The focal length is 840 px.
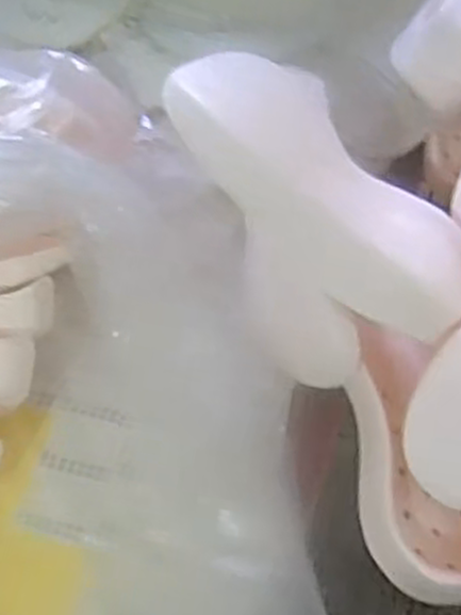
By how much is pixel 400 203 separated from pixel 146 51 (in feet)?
1.148

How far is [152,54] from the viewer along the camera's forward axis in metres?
0.815

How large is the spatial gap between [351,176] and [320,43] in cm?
26.1

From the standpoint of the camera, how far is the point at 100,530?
0.614 meters

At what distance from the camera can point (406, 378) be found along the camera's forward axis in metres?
0.586

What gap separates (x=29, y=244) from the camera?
2.082ft

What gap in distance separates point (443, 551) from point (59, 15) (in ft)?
2.026

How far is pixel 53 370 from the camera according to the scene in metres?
0.690

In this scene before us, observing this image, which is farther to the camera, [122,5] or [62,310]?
[122,5]

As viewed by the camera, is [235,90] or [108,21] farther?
[108,21]

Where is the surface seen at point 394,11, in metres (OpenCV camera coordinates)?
(0.154, -0.278, 0.778)

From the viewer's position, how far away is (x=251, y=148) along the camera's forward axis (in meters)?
0.582

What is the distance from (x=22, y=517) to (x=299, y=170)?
12.52 inches

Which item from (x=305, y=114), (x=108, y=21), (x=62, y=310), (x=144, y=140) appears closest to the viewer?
(x=305, y=114)

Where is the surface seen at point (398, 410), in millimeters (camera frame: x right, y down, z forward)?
(117, 72, 581)

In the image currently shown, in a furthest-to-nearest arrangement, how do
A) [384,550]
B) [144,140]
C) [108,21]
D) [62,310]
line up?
1. [108,21]
2. [144,140]
3. [62,310]
4. [384,550]

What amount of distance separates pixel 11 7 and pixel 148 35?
0.138 meters

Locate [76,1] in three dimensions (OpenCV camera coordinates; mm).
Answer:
(-155, -308, 861)

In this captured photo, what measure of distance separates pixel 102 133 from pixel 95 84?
2.32 inches

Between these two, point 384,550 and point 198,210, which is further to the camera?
point 198,210

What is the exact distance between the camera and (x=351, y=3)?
2.626ft

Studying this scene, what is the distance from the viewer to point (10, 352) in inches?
25.28

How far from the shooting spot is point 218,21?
83.3 centimetres
